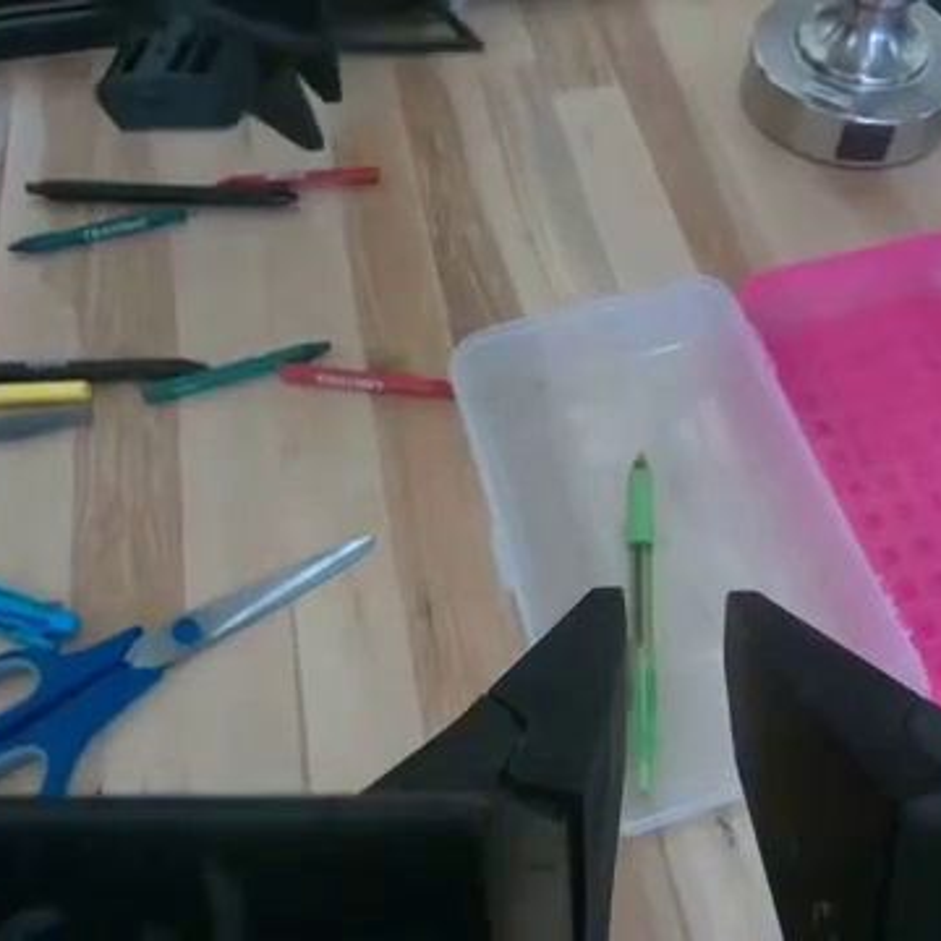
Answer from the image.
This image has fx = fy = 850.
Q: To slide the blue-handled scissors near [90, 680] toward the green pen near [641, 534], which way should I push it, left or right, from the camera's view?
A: Right.
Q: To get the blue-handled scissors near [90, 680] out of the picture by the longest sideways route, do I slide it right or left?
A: Right.
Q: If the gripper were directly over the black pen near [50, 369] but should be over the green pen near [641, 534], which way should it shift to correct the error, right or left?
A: Right.
